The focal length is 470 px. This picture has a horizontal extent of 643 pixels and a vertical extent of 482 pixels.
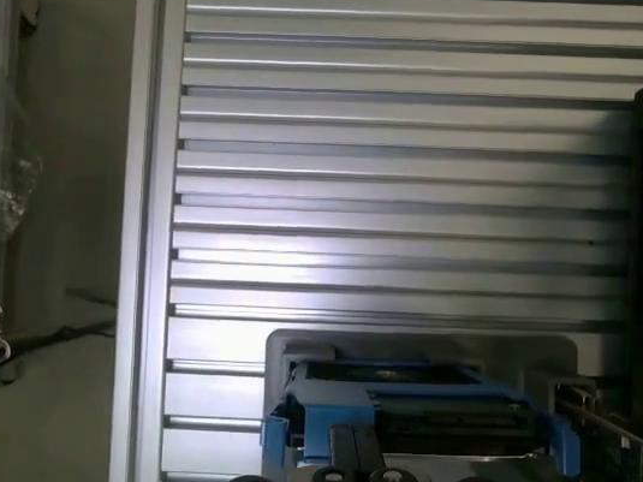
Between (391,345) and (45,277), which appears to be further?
(45,277)

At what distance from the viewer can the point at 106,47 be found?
1223mm

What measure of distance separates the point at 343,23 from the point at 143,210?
200 mm

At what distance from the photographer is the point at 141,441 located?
332 millimetres

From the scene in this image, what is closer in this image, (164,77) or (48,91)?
(164,77)

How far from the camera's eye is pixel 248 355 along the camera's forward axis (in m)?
0.33

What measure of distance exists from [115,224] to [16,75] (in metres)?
0.42

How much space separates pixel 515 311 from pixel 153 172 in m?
0.28

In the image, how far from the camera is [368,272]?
335 millimetres

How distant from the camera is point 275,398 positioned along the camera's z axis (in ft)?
1.05

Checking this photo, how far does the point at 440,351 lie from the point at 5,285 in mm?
1172

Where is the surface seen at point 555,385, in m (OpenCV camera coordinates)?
(0.147, 0.090, 0.293)

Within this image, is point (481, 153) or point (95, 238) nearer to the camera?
point (481, 153)

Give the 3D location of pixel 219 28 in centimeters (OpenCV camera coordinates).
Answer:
(-7.6, -15.8, 35.3)

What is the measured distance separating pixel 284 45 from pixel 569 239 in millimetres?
249

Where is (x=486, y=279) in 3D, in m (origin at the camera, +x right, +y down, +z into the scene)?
(0.116, 0.027, 0.333)

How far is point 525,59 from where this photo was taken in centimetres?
34.6

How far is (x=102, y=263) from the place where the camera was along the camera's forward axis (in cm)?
117.1

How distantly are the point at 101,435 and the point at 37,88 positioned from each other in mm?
907

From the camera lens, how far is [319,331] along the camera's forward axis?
0.33 metres

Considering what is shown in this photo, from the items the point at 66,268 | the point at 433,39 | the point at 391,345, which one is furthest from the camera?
the point at 66,268

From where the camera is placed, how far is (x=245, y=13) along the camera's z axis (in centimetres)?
35.4

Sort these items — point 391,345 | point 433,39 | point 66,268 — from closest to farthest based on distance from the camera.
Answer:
point 391,345, point 433,39, point 66,268
